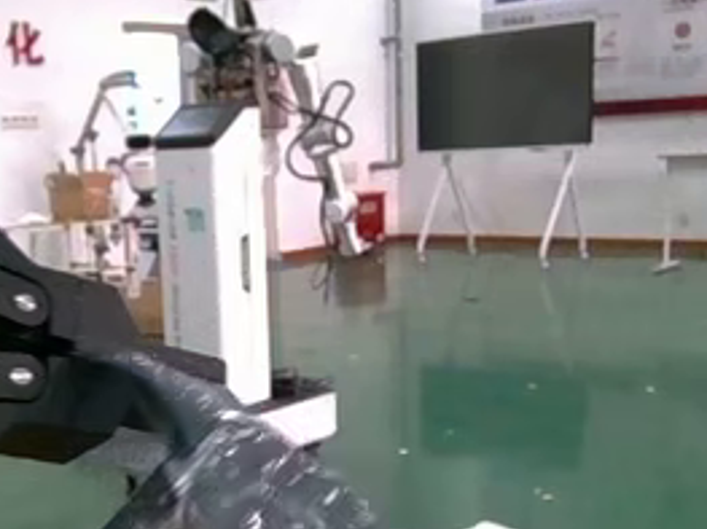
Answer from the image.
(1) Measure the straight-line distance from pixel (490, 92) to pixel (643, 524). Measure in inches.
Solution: ~174.0 inches
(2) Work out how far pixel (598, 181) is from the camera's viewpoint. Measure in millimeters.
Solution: The depth is 6960 millimeters.
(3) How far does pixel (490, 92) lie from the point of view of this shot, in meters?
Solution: It's roughly 6.954 meters from the lens.
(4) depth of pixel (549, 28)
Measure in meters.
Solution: Around 6.770 meters.
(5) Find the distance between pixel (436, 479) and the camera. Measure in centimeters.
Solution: About 327.5 centimeters from the camera.
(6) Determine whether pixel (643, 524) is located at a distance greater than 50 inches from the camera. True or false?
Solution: True
